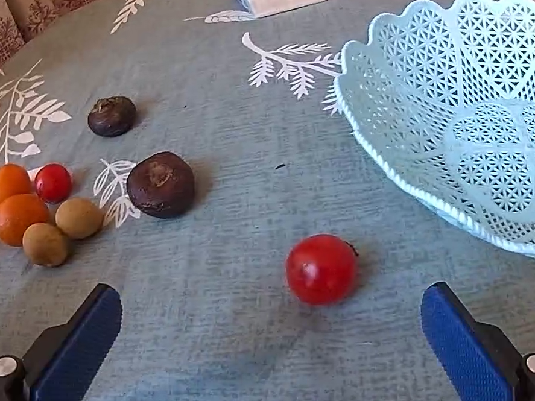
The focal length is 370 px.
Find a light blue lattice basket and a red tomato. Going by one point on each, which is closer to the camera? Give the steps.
Light blue lattice basket: at (531, 126), depth ≈ 18.3 cm
Red tomato: at (320, 266), depth ≈ 13.8 cm
Compare the depths: 13.8 < 18.3
Closer: red tomato
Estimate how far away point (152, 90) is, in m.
0.318
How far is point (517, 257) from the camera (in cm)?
13.9
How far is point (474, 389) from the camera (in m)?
0.068
